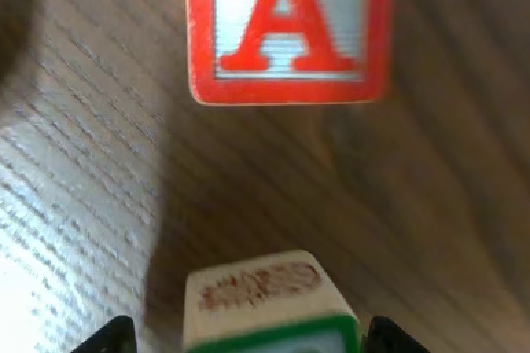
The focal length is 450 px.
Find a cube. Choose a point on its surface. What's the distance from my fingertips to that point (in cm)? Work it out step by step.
Where the fingertips would meet: at (241, 343), depth ≈ 9.5 cm
Cube: at (272, 334), depth ≈ 7.4 cm
Ahead = object depth − fingertip depth = 7.4 − 9.5 = -2.1 cm
Right of the fingertips ≈ 0.5 cm
Down from the fingertips ≈ -0.9 cm
Distance = √(ahead² + right² + down²) = √((-2.1)² + 0.5² + (-0.9)²) = 2.3 cm
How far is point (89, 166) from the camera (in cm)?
9.5
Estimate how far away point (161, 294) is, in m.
0.103
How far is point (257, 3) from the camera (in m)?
0.064
